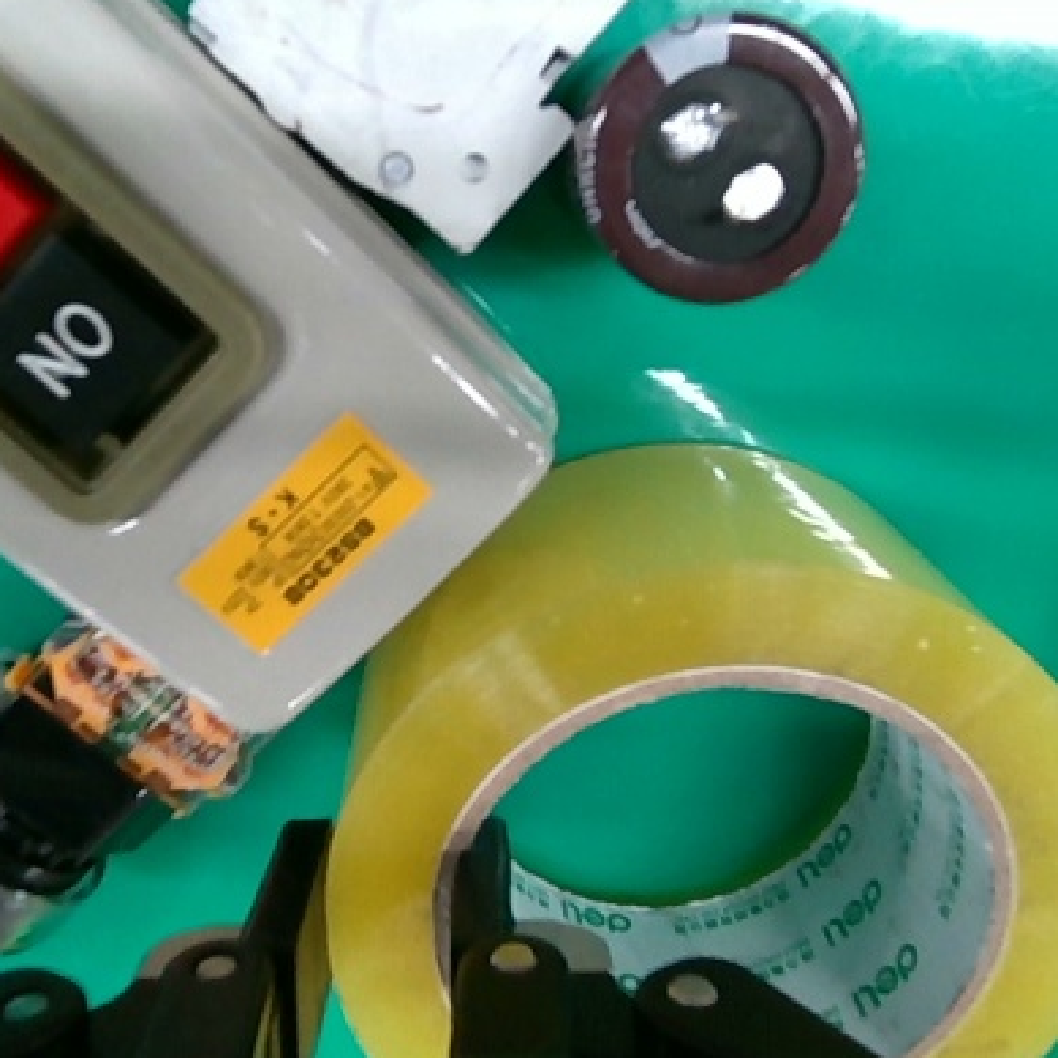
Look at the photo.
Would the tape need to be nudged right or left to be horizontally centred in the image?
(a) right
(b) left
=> b
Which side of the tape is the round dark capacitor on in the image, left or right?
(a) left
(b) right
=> a
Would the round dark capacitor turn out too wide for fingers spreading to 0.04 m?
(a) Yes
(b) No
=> b
